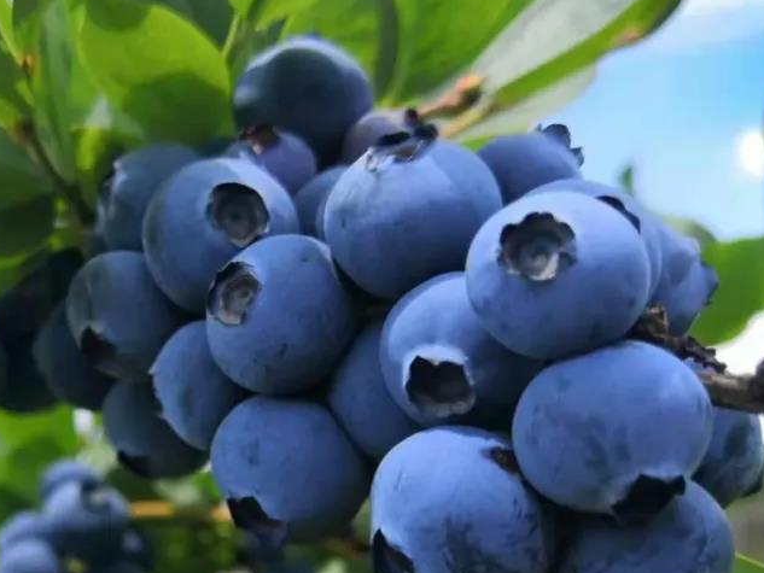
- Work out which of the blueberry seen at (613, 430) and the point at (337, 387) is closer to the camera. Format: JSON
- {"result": "blueberry seen at (613, 430)"}
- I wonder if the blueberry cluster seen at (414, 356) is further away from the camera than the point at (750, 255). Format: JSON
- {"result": false}
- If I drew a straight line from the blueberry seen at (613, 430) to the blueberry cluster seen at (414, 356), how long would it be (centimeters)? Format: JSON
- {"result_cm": 1.9}
